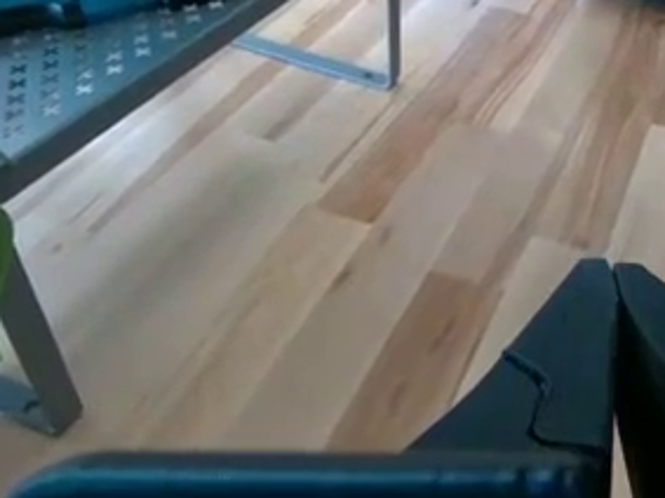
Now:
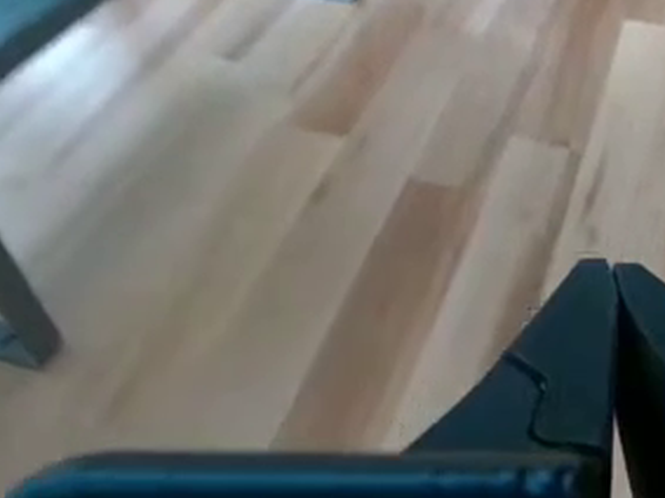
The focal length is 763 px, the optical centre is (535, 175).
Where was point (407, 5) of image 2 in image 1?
[441, 98]
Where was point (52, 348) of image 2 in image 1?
[72, 417]
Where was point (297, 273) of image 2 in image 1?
[314, 357]
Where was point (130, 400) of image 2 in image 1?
hidden
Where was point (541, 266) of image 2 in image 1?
hidden
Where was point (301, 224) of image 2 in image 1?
[323, 307]
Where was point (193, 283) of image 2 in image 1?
[214, 359]
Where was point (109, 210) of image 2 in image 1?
[139, 280]
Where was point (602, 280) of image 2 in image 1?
on the gripper
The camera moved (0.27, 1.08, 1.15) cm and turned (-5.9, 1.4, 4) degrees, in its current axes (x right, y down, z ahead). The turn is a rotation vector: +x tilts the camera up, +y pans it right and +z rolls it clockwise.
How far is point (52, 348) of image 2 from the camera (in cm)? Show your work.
Match in image 1: (72, 417)
Lens distortion: small
Corrected for the turn = (72, 417) rotated by (5.9, -1.4, -4) degrees = (75, 367)
Shift in x = 75 - 52 = 23 px
Pixels from centre = 75 - 535 = -460 px
Depth = (focal length * move right - pixels from centre * move ahead) / shift = (763 * 0.27 - (-460) * 1.15) / 23 = (206.01 - (-529)) / 23 = 735.01 / 23 = 32.0 cm
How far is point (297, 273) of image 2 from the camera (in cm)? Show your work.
Match in image 1: (314, 357)
Lens distortion: small
Corrected for the turn = (314, 357) rotated by (5.9, -1.4, -4) degrees = (309, 292)
Shift in y = 292 - 273 = 19 px
Pixels from centre = 292 - 175 = 117 px
Depth = (focal length * move down - pixels from centre * move ahead) / shift = (763 * 1.08 - 117 * 1.15) / 19 = (824.04 - 134.55) / 19 = 689.49 / 19 = 36.3 cm
